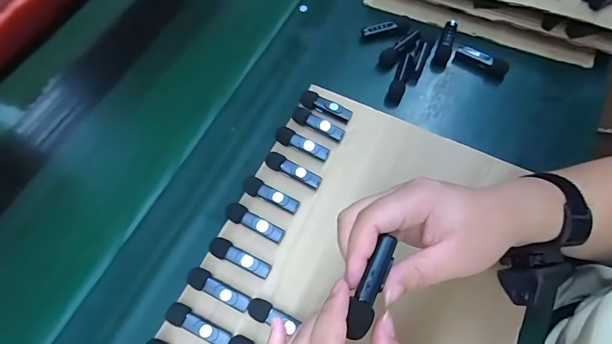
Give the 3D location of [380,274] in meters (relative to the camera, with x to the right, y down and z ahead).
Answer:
(0.044, 0.061, 0.206)

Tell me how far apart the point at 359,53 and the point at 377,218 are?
30.3 centimetres

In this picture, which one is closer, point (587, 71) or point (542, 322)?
point (542, 322)

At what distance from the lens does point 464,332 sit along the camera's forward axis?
0.331 metres

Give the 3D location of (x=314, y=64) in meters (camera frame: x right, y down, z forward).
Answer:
(0.011, -0.134, 0.440)

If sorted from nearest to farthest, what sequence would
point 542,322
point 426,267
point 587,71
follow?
1. point 426,267
2. point 542,322
3. point 587,71

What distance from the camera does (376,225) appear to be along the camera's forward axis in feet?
0.685

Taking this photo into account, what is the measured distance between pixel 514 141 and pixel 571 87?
0.101 meters

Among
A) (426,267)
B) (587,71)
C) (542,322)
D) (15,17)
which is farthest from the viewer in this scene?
(15,17)

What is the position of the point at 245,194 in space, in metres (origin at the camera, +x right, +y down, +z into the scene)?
(-0.064, 0.024, 0.369)

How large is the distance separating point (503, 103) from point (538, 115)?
4.4cm

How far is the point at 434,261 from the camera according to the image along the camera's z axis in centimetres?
20.9

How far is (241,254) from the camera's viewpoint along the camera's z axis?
0.338 m

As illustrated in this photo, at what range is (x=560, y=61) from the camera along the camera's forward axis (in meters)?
0.430

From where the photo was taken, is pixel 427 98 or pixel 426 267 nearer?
pixel 426 267

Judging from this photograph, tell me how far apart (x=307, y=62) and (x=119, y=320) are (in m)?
0.352

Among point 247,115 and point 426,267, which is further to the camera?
point 247,115

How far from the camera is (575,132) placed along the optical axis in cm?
40.6

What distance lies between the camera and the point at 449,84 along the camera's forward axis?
0.429 m

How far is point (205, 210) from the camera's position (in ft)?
1.220

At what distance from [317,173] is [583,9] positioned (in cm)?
35.8

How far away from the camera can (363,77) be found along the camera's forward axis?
1.432 ft

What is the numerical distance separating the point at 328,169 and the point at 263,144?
0.257ft
